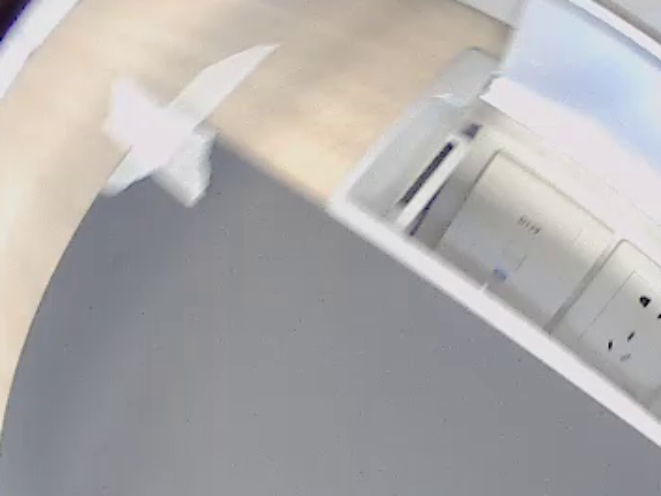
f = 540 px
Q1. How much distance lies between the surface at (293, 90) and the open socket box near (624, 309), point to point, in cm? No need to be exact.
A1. 23

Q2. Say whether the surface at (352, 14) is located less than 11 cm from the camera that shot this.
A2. No.

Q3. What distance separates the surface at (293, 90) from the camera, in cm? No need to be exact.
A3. 24

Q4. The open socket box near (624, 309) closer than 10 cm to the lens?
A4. No.

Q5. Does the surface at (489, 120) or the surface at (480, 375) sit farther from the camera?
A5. surface at (489, 120)

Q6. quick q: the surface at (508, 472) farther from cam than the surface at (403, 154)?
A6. No.

